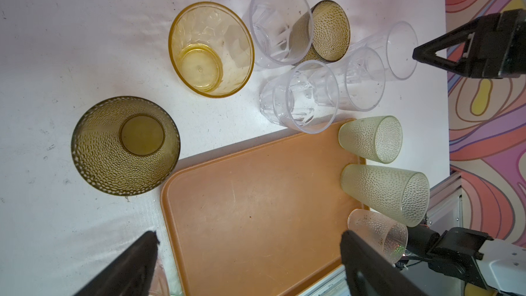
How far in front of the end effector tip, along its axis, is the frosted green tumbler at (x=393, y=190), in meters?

About 0.162 m, forward only.

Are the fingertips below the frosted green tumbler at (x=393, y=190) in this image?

Yes.

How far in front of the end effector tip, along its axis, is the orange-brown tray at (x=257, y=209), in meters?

About 0.169 m, forward only.

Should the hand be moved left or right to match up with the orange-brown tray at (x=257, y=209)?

Right, I think.

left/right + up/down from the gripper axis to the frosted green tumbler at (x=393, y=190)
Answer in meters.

Move the gripper 0.221 m to the right and 0.117 m down.

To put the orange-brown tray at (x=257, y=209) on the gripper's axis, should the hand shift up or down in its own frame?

In the tool frame, the vertical direction toward the orange-brown tray at (x=257, y=209) is down.

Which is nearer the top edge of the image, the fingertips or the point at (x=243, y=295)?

The fingertips are closer to the top edge than the point at (x=243, y=295).

